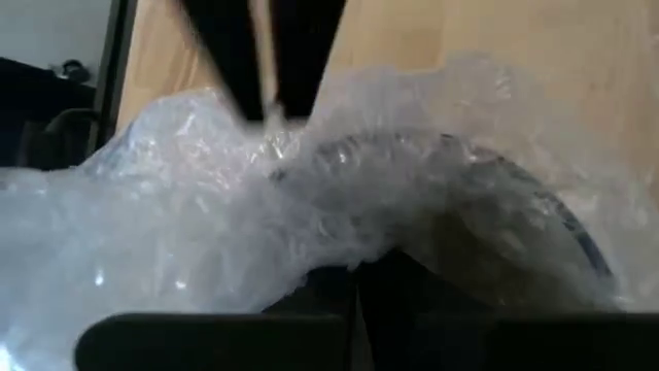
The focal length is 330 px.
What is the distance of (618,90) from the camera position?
13.7 centimetres

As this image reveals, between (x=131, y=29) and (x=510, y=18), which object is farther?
(x=131, y=29)

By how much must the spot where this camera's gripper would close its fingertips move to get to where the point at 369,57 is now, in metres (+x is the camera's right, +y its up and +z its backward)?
(0.009, 0.080, -0.049)

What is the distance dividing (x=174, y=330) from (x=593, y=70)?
0.177 m

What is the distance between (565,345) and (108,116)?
218mm

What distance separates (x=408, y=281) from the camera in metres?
0.067

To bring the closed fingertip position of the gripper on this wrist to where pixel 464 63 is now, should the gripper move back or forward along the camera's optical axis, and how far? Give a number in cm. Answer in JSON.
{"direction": "forward", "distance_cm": 3.5}

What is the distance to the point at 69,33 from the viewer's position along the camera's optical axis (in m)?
0.193

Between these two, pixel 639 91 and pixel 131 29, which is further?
pixel 131 29

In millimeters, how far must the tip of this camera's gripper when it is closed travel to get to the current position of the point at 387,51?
96

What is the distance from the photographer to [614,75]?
0.137 m

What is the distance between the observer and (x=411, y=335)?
2.38 inches

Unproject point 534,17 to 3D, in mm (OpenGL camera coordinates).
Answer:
(90, 73, -144)

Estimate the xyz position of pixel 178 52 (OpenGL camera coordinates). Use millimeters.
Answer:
(-80, 72, -178)

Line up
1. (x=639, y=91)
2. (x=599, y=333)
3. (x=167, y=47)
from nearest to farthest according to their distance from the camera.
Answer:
(x=599, y=333)
(x=639, y=91)
(x=167, y=47)

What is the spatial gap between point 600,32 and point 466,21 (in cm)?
5.4

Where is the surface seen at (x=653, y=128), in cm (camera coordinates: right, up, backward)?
(13.2, 2.4, -13.5)

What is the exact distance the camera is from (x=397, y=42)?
15.6 centimetres

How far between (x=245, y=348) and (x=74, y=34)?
234 mm

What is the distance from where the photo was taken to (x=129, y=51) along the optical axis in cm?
18.4

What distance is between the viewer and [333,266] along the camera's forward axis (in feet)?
0.243

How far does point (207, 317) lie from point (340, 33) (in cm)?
15.5

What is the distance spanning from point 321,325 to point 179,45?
187mm

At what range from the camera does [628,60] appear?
0.136 metres

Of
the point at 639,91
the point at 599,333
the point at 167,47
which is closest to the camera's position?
the point at 599,333

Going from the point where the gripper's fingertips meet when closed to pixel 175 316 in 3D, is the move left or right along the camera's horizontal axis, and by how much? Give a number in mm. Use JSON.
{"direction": "left", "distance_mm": 26}
